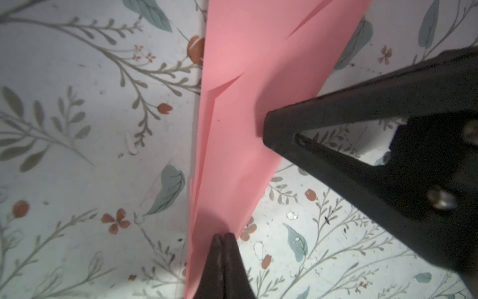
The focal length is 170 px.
Query: How far past the fingertips, in the pointing direction, is the pink paper at (248, 116)?
Result: 2.4 cm
Query: Is the pink paper at (248, 116) on the left or right of the gripper as seen in the photo?
Result: Right
Query: In the wrist camera, up or down from the end effector centerline, how far is the pink paper at (248, 116)?
Result: Up 6.2 cm
